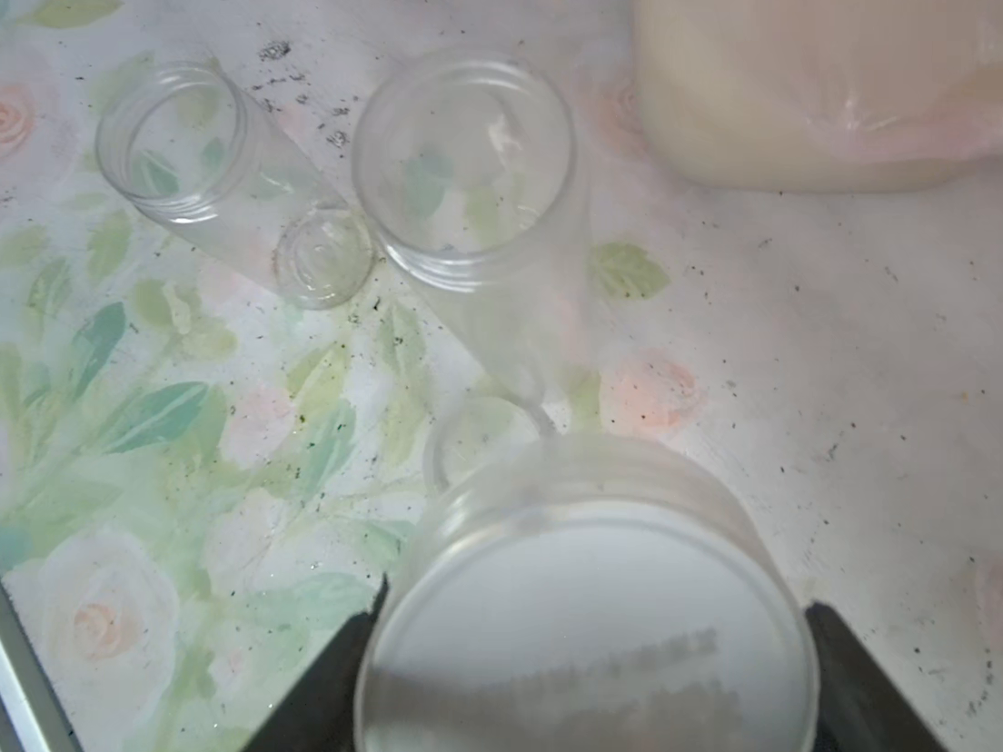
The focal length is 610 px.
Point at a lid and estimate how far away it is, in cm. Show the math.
Position in the image: (589, 665)
Edge pixels: (370, 647), (812, 647)
Apparent size = 812 - 370 = 442 px
Physical size ≈ 5.6 cm
Depth = focal length · physical size / apparent size = 610 · 5.6 / 442 = 7.7 cm
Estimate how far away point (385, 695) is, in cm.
7.6
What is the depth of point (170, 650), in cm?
27.0
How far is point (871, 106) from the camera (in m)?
0.182
